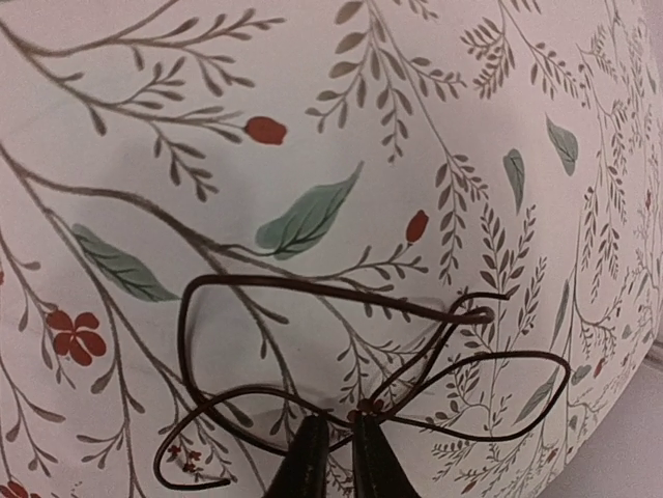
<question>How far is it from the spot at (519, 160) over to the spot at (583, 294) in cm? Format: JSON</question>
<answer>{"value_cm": 9.7}</answer>
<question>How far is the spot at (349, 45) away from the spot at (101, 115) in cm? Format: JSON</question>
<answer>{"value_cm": 6.3}</answer>
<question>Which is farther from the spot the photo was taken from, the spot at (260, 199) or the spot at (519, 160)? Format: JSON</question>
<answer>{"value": "spot at (519, 160)"}</answer>
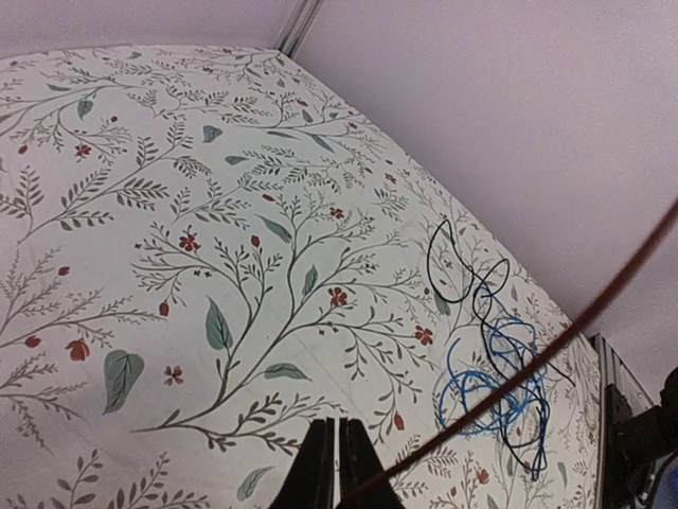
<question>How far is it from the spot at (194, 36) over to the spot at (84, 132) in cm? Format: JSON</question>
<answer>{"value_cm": 30.4}</answer>
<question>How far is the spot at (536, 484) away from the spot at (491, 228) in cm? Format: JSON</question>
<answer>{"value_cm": 38.3}</answer>
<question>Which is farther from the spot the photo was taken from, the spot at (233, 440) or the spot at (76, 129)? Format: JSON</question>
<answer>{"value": "spot at (76, 129)"}</answer>
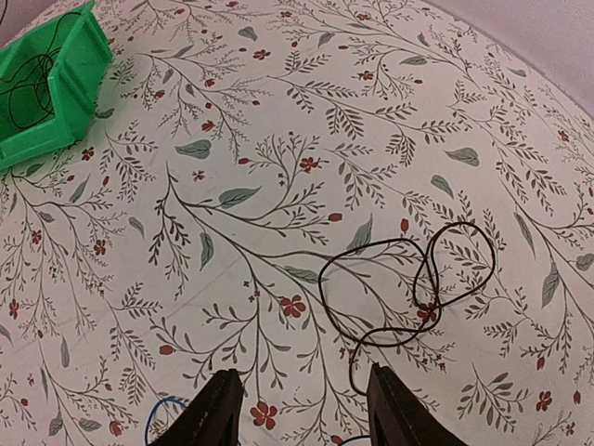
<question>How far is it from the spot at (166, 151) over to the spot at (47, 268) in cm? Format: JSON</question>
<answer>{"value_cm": 15.3}</answer>
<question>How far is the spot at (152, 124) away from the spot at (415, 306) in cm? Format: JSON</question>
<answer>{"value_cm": 26.8}</answer>
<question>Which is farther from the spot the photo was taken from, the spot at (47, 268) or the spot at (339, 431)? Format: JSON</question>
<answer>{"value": "spot at (47, 268)"}</answer>
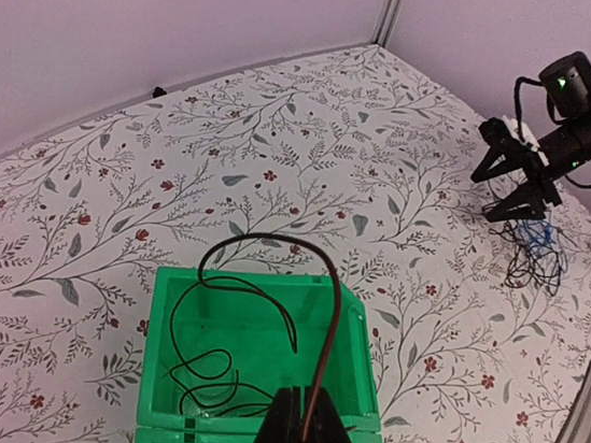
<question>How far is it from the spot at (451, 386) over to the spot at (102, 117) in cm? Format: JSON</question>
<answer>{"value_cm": 55.9}</answer>
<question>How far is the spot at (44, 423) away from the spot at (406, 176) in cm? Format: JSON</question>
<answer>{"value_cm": 51.7}</answer>
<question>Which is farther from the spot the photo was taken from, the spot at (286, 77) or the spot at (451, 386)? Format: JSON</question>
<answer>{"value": "spot at (286, 77)"}</answer>
